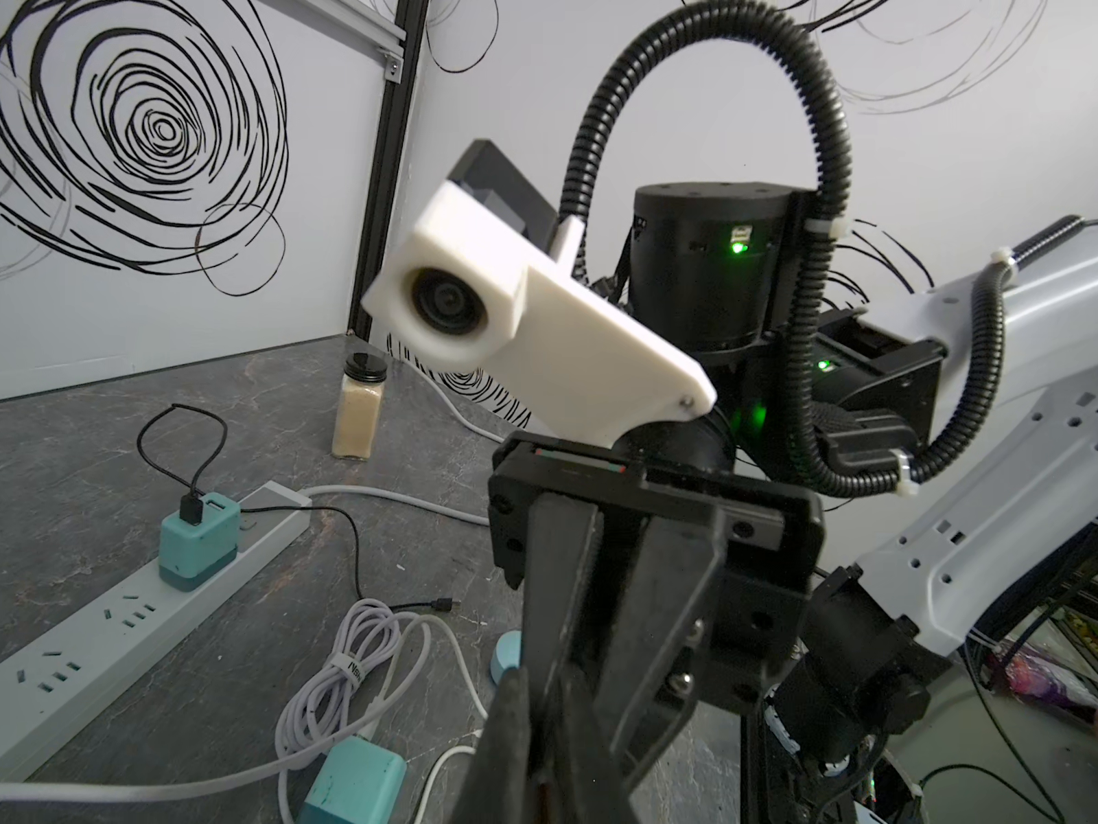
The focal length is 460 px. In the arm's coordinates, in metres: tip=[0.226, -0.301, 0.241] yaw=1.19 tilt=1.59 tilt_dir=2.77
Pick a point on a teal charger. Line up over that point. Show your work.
Teal charger: at (197, 547)
Where the gripper would land: (533, 690)
Offset right in the picture ≈ -0.169 m
Offset up in the picture ≈ 0.164 m
Picture right, in the arm's axes = (cos(yaw), sin(yaw)) = (cos(1.19), sin(1.19)) = (0.372, 0.928)
Picture up, in the arm's axes = (-sin(yaw), cos(yaw)) = (-0.928, 0.372)
Move = offset right * picture right + offset up * picture up = -0.169 * (0.372, 0.928) + 0.164 * (-0.928, 0.372) = (-0.215, -0.096) m
New position = tip + move = (0.226, -0.301) + (-0.215, -0.096) = (0.011, -0.397) m
Length of the move = sqrt((-0.215)^2 + (-0.096)^2) = 0.235 m
Lined up already (within 0.02 m)? 0.235 >= 0.02, so no
